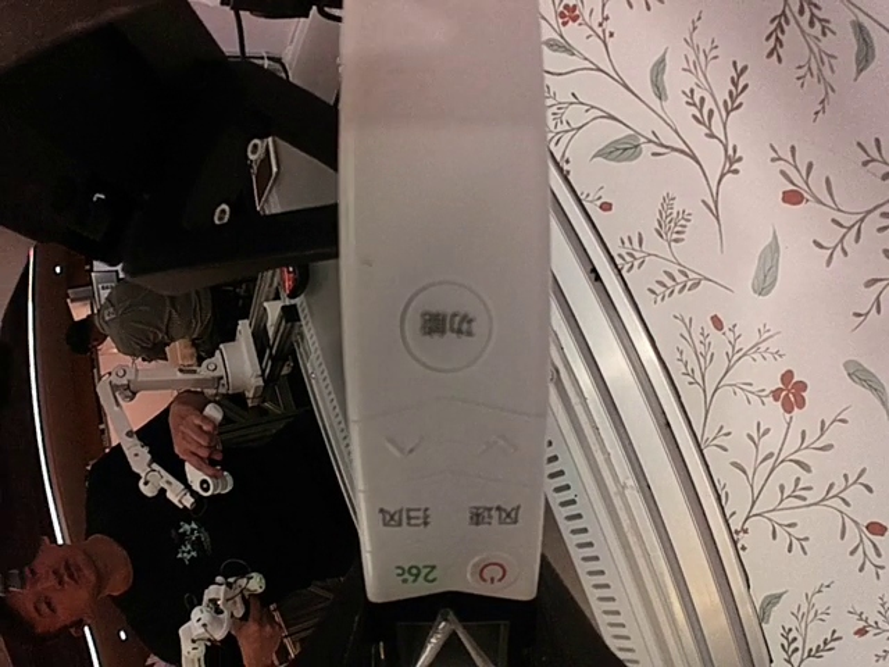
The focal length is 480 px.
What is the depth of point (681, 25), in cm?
18.0
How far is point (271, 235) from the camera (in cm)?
9.9
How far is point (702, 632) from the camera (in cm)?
21.8
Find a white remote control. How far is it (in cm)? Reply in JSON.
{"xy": [442, 131], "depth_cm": 5.8}
